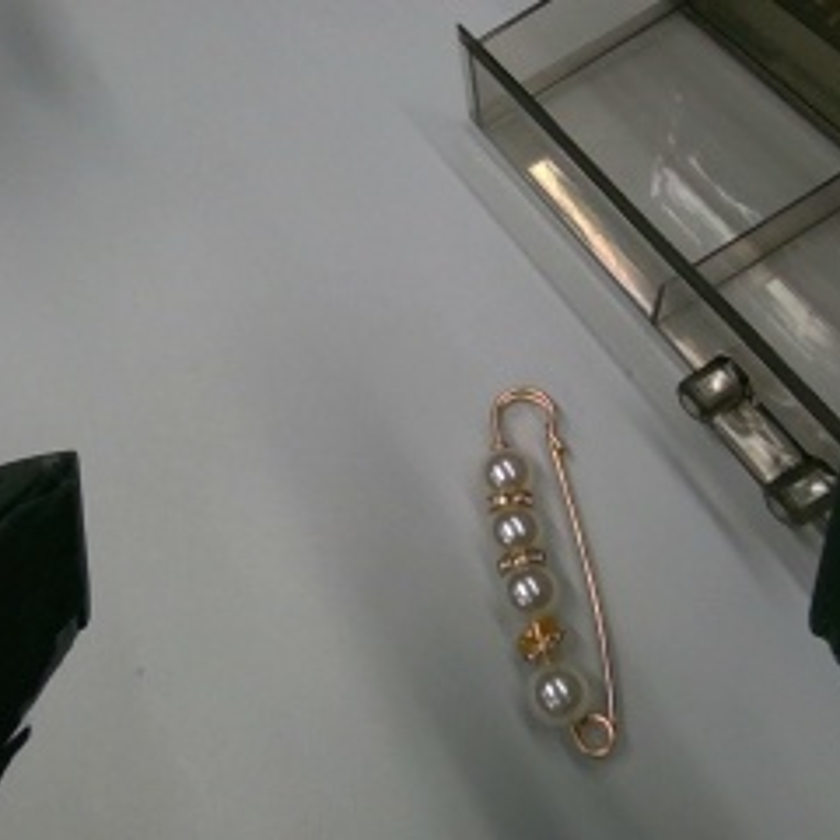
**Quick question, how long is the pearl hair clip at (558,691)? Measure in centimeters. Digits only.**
7.6

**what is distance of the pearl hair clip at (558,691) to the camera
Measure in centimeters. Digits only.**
14.1

